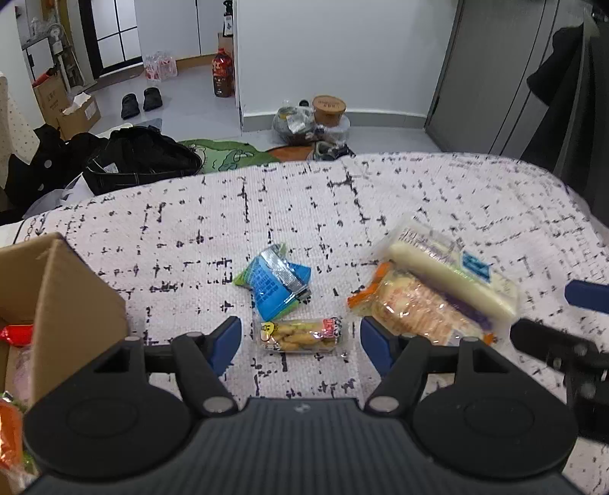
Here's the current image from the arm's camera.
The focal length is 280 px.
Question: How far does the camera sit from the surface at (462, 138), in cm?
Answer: 104.6 centimeters from the camera.

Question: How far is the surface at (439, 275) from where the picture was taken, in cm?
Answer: Estimated at 18.6 centimeters.

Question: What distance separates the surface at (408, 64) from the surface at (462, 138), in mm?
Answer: Around 417 millimeters.

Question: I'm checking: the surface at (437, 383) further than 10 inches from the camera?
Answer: nope

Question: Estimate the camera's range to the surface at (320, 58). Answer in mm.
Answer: I'd estimate 982 millimeters.

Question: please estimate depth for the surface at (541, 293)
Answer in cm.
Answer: About 19.6 centimeters from the camera.

